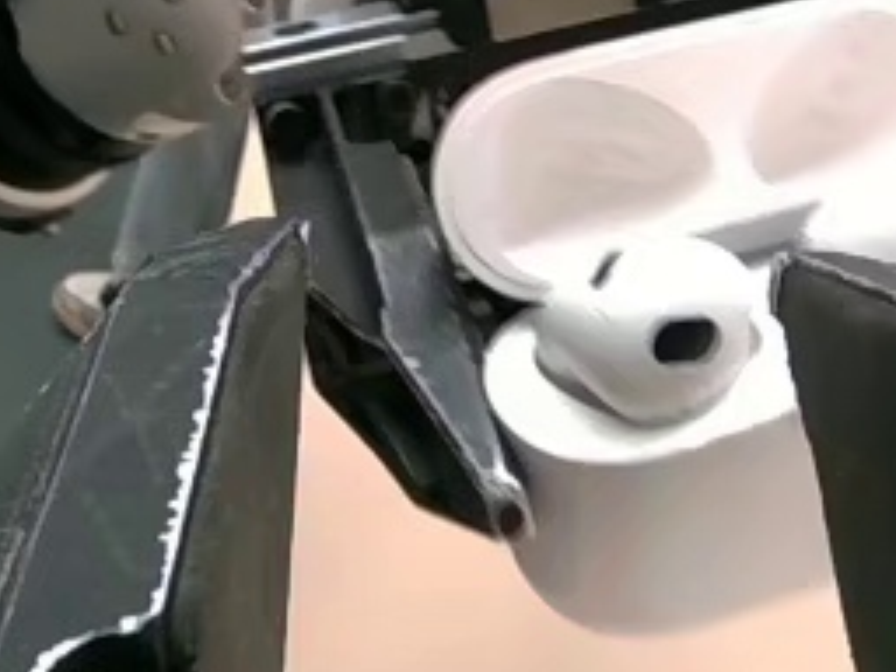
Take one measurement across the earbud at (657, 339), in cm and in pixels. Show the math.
Actual size ≈ 1.6 cm
Edges: (610, 260), (699, 410)
Size in the image = √((699 - 610)² + (410 - 260)²) = 174 px
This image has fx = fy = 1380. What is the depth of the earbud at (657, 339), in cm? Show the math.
Distance = focal length · actual size / size in the image = 1380 · 1.6 / 174 = 12.7 cm
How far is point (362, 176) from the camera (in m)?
0.151
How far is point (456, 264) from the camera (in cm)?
13.9
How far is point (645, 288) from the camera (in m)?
0.123
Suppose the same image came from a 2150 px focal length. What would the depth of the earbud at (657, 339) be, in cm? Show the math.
Distance = focal length · actual size / size in the image = 2150 · 1.6 / 174 = 19.8 cm
